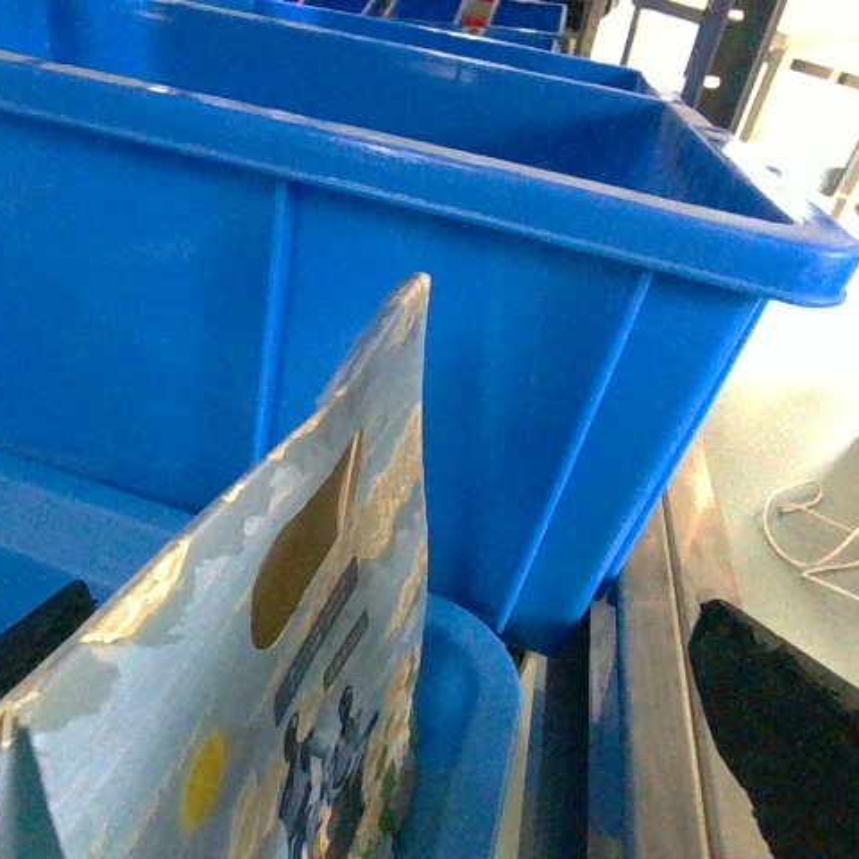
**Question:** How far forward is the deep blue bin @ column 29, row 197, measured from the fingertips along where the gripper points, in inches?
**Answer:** about 6.0 inches

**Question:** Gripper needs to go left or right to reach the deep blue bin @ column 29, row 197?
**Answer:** left

